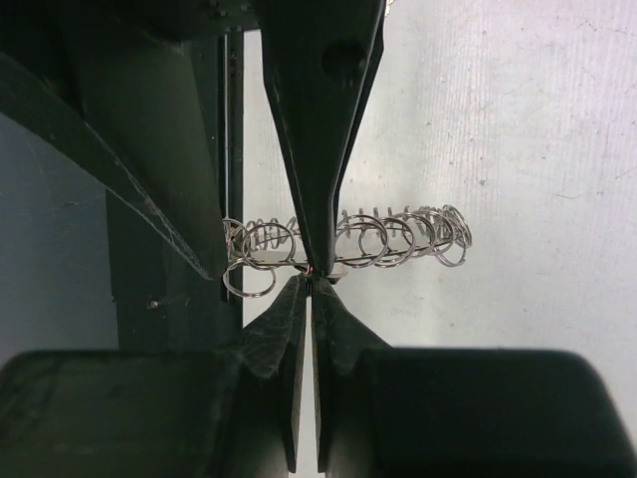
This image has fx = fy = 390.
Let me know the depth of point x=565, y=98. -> 31.8 cm
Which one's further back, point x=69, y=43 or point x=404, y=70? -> point x=404, y=70
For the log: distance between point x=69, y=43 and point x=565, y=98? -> 35.9 cm
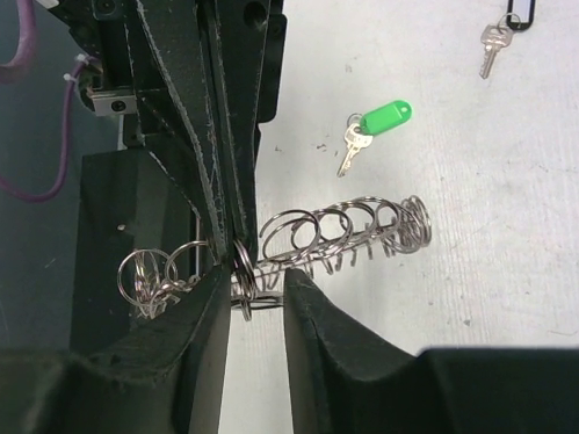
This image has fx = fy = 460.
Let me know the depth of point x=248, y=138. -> 14.7 cm
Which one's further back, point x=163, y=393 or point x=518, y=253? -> point x=518, y=253
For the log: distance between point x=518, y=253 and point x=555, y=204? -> 5.0 cm
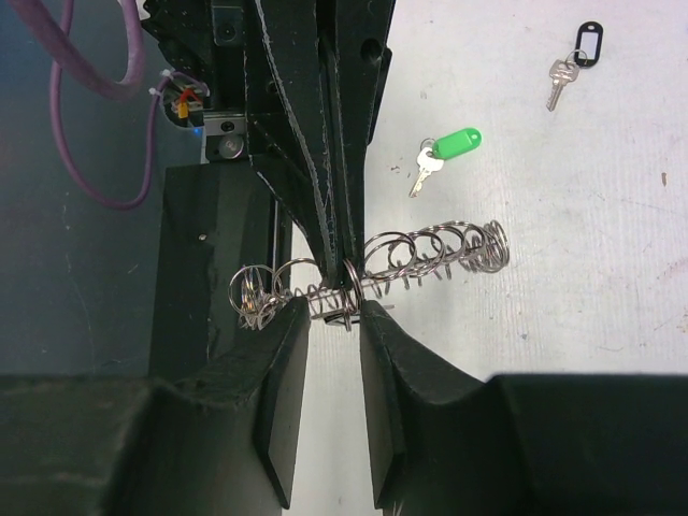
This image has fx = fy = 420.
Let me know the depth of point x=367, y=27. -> 13.9 cm
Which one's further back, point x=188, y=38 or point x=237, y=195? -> point x=237, y=195
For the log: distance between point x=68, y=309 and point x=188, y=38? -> 34.6 cm
